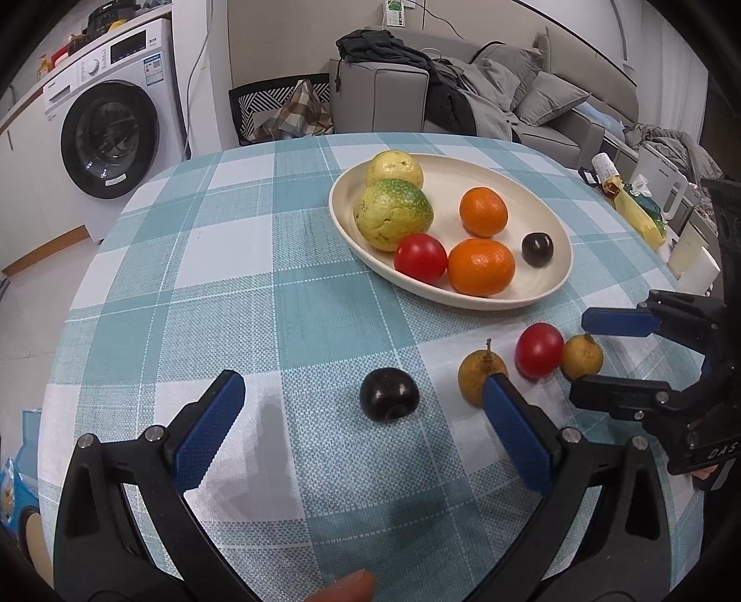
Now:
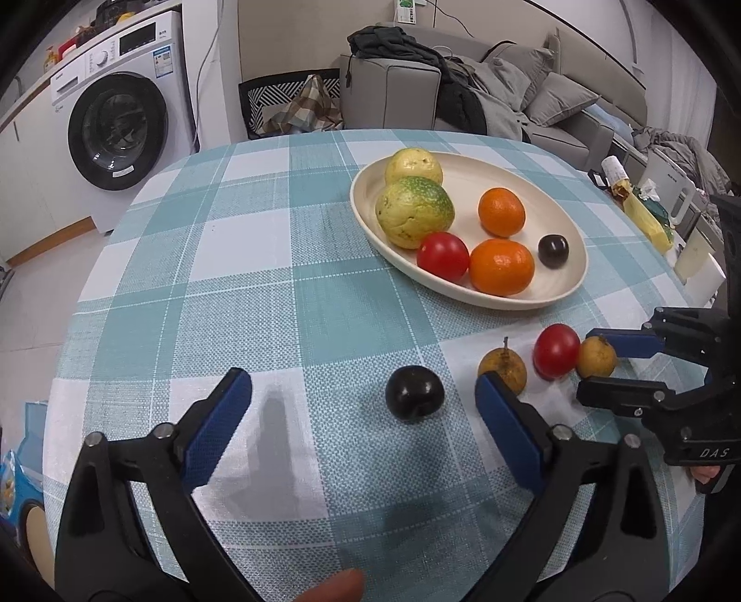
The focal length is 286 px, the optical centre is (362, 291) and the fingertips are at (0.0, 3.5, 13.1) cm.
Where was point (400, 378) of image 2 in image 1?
[373, 381]
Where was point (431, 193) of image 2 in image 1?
[408, 195]
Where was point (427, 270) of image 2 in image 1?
[403, 272]
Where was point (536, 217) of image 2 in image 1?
[521, 216]
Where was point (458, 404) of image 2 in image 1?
[436, 406]
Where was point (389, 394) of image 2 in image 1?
[363, 397]
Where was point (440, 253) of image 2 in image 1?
[417, 255]
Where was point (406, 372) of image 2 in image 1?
[379, 375]
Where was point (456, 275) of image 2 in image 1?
[433, 277]
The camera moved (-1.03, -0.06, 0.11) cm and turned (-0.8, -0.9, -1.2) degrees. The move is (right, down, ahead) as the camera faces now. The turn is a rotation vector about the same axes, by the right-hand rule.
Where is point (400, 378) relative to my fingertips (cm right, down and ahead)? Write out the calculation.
Same point in image 1: (373, 381)
Lens distortion: small
Without the rotation = (373, 381) rotated by (0.8, 0.9, 1.2) degrees = (376, 377)
Parallax in x = 376 − 400 = -24 px
Pixels from centre = 376 − 362 = 14 px
Depth = (focal length × move right − pixels from centre × move ahead) / parallax = (286 × (-1.03) − 14 × 0.11) / (-24) = (-294.58 − 1.54) / (-24) = -296.12 / (-24) = 12.3 cm
Right of the camera = (x − centre x) × depth / focal length = (400 − 362) × 12.3 / 286 = 1.6 cm
Down from the camera = (y − centre y) × depth / focal length = (378 − 291) × 12.3 / 286 = 3.7 cm
Offset = (right, down, depth) − fingertips = (1.6, 3.7, 12.3) − (0.0, 3.5, 13.1) = (1.6, 0.2, -0.8) cm
If I closed now, would that point be between the fingertips? yes
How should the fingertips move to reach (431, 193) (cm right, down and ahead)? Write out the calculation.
Same point in image 1: (408, 195)
Lens distortion: too large to triangulate
Depth by eye ≈ 16.0 cm
Right of the camera ≈ 4.1 cm
Down from the camera ≈ -5.9 cm
Offset = (right, down, depth) − fingertips = (4.1, -5.9, 16.0) − (0.0, 3.5, 13.1) = (4.1, -9.4, 2.9) cm
If I closed now, would that point be between the fingertips? no
